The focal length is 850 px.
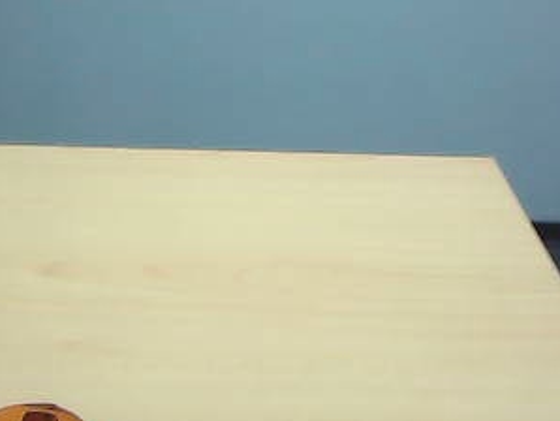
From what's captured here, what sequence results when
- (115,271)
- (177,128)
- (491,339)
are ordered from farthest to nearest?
(177,128)
(115,271)
(491,339)

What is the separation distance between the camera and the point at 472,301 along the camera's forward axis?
0.564 meters

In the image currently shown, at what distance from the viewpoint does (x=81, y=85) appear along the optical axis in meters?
1.837

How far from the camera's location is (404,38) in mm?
1850

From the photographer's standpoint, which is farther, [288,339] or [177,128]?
[177,128]

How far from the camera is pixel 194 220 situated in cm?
63.7

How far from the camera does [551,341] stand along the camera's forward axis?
53.3 centimetres

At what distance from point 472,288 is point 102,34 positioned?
1372mm

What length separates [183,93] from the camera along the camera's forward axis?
186.9 cm

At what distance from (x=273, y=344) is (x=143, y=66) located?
140.1 cm

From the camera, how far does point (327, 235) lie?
62.7 cm

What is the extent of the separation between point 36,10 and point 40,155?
112.7cm

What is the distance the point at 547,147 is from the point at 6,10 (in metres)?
1.254

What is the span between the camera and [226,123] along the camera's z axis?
75.56 inches

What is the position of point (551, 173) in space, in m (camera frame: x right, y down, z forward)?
(0.644, -0.088, 2.062)

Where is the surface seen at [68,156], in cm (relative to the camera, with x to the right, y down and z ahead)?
(-18.0, -4.6, 71.9)

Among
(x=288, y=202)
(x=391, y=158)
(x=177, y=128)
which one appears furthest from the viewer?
(x=177, y=128)

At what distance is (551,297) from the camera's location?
57.4 cm

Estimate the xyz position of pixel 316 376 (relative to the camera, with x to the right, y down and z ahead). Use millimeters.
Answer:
(21, 94, 490)

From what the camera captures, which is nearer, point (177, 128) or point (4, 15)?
point (4, 15)

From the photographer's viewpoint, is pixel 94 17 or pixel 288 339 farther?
pixel 94 17

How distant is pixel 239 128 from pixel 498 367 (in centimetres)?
146.7

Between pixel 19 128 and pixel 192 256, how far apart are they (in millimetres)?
1403
